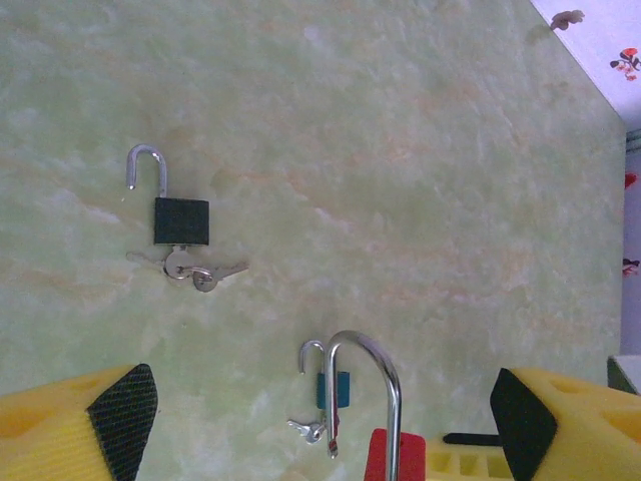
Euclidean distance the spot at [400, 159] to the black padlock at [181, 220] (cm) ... 21.5
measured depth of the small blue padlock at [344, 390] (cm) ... 28.9
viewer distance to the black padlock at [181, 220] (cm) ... 23.6
